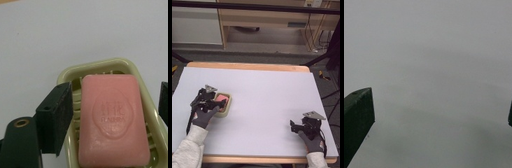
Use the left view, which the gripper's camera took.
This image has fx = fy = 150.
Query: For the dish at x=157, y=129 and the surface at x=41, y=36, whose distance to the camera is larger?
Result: the surface at x=41, y=36
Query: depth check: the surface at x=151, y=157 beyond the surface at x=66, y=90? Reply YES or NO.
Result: YES
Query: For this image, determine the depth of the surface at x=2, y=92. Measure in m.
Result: 0.191 m
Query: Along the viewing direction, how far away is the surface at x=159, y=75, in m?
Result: 0.183 m
